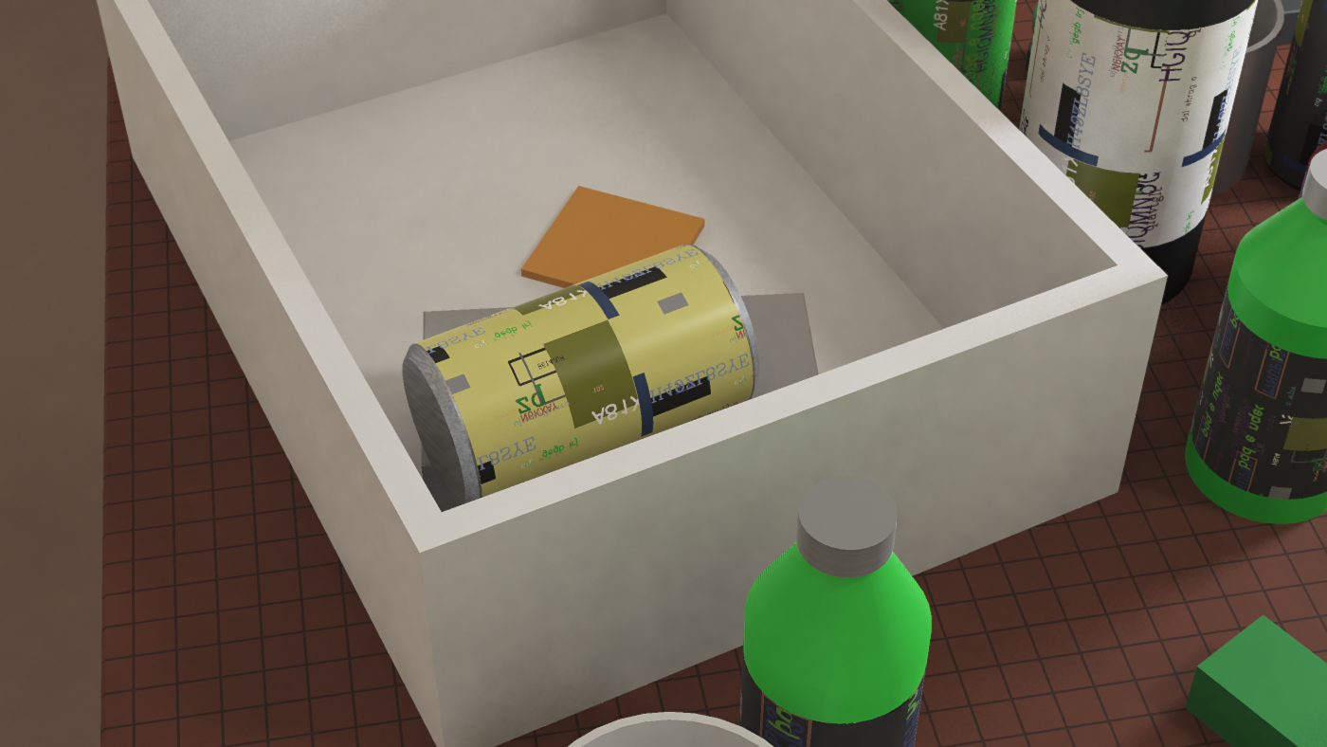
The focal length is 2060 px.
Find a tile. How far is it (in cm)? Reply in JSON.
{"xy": [606, 237], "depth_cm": 95.7}
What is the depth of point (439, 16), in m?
1.026
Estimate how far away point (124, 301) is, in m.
0.936
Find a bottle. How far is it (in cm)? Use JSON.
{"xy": [836, 628], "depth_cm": 63.3}
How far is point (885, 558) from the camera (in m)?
0.626
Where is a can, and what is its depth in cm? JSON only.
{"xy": [580, 372], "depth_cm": 74.8}
